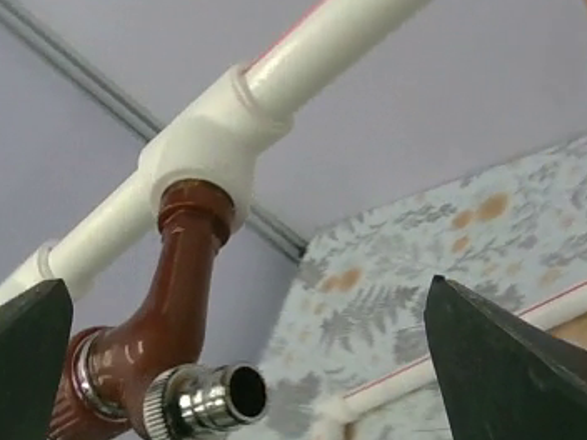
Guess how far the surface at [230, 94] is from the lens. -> 24.4 centimetres.
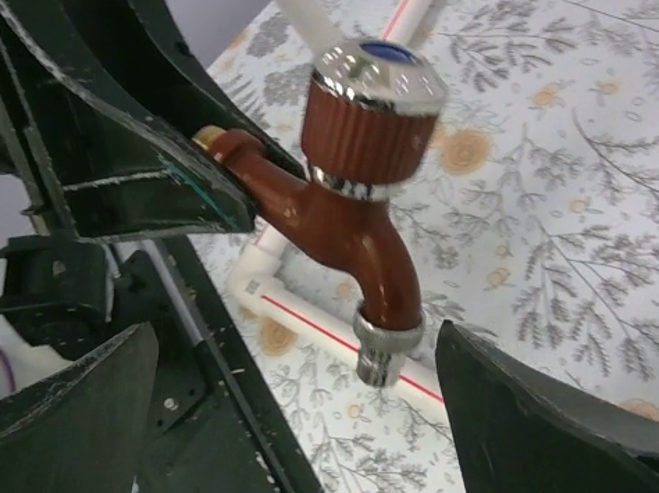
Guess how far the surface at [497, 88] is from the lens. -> 42.9 centimetres.
